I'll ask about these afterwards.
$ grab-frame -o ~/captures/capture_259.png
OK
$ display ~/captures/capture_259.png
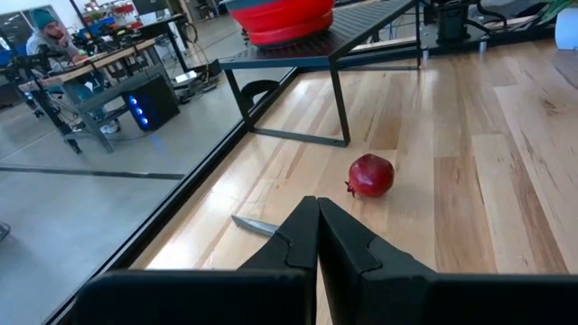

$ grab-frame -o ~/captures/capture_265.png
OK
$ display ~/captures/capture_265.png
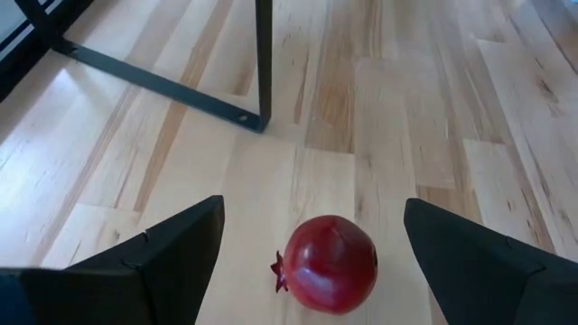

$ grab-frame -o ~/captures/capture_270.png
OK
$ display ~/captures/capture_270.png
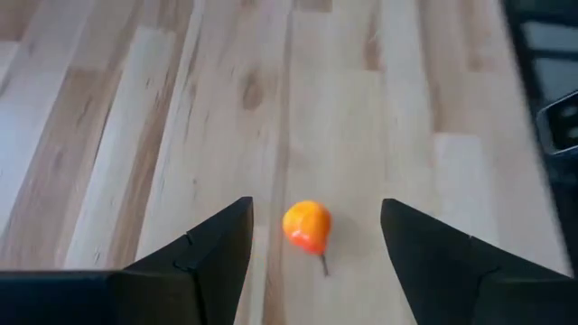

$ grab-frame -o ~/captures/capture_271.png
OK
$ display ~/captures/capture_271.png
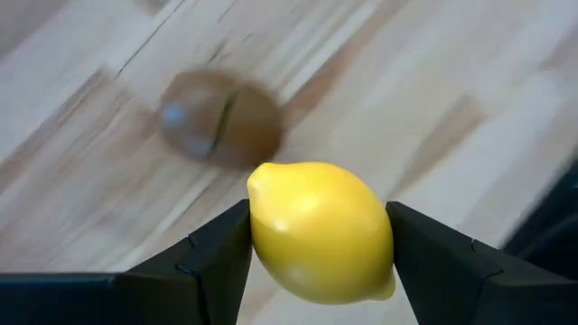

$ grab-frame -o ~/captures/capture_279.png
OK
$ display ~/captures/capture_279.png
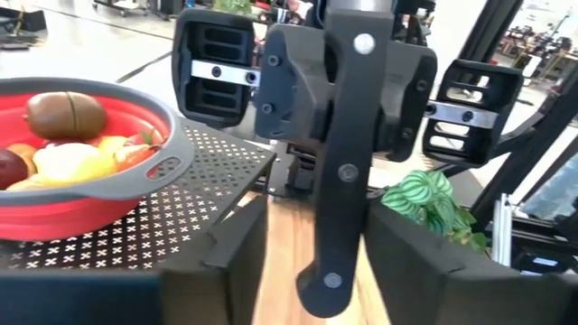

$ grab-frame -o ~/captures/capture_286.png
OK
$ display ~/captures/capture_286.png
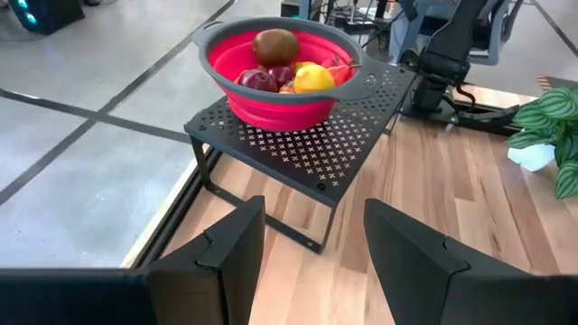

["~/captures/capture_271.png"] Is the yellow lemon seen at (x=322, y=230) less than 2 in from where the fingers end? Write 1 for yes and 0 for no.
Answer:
1
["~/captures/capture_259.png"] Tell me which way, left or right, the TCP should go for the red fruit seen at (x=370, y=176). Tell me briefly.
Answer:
right
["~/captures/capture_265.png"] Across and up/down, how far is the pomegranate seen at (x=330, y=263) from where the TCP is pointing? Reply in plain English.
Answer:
Needs 0.3 in to the right and 1.3 in down to point at the pomegranate seen at (x=330, y=263).
